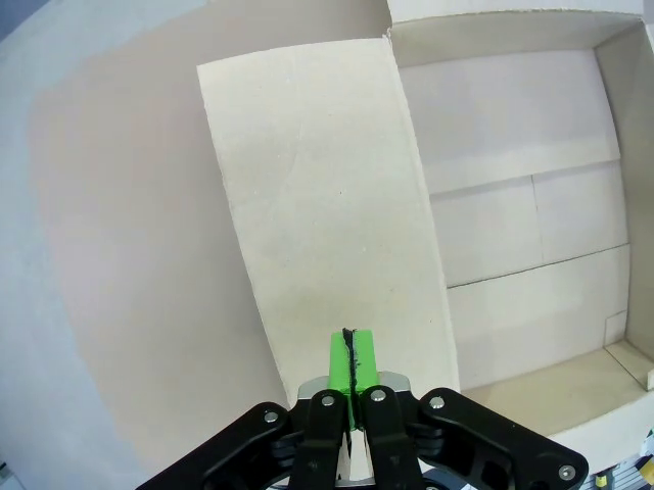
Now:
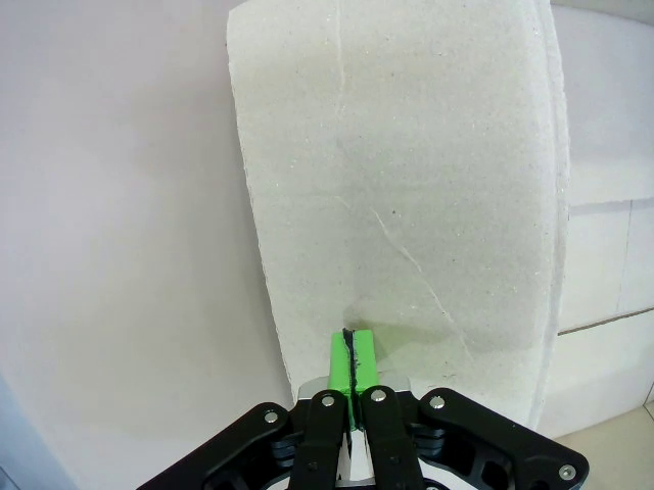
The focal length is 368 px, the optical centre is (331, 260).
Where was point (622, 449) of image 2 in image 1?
[586, 379]
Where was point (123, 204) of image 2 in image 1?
[198, 216]
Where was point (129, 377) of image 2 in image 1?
[197, 340]
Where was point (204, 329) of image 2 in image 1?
[252, 294]
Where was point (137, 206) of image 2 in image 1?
[208, 217]
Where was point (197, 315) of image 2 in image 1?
[248, 285]
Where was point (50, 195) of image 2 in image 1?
[145, 214]
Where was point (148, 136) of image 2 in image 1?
[214, 173]
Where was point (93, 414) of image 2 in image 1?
[164, 381]
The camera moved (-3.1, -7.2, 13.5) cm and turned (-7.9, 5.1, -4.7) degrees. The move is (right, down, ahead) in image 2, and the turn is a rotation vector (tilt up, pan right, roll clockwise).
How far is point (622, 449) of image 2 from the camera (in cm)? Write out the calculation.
Same point in image 1: (586, 379)
Lens distortion: too large to triangulate
Depth by eye ≈ 23.5 cm
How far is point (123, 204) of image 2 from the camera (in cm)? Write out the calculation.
Same point in image 1: (198, 216)
Lens distortion: too large to triangulate
Depth by eye ≈ 21.2 cm
